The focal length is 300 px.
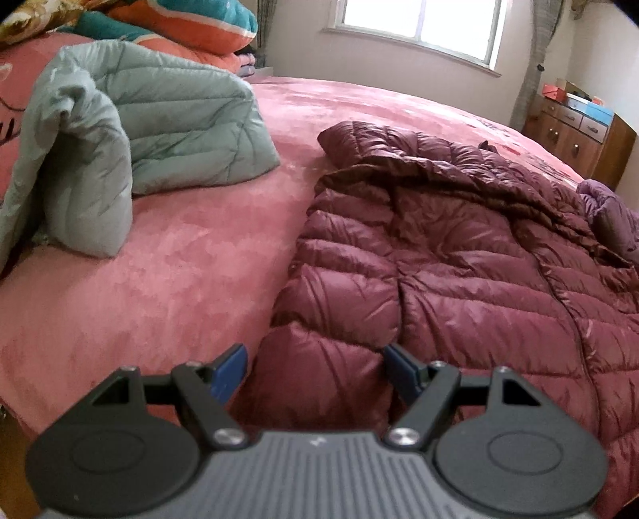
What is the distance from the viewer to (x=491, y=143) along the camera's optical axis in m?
0.680

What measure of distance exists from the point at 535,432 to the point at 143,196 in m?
0.393

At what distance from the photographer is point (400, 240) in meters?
0.268

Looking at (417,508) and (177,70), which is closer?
(417,508)

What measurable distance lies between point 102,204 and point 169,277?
3.57 inches

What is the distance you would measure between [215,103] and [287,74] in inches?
92.03

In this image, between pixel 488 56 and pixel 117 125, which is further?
pixel 488 56

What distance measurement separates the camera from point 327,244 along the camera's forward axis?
0.693 feet

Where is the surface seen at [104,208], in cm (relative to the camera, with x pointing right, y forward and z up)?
(-18.0, 20.1, 6.3)

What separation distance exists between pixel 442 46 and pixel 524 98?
2.639 feet

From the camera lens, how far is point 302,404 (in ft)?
0.437

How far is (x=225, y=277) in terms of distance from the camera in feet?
0.735

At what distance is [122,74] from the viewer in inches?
8.06

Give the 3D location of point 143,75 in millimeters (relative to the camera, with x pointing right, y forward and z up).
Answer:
(-186, 223, 223)

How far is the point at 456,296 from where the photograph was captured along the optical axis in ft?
0.645

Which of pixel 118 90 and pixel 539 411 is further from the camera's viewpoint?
pixel 118 90

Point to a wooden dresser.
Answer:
[579, 136]

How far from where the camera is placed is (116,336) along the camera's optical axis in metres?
0.168
